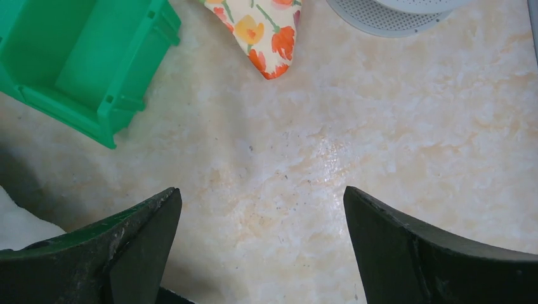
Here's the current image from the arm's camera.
Question: If a right-to-left scan line sweeps across the photo, does it pass the gripper before or after the pale perforated spool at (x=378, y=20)?
Answer: After

Question: If the image were cropped to keep only x < width / 2, would the green tray at (x=84, y=47) be cut out?
Answer: No

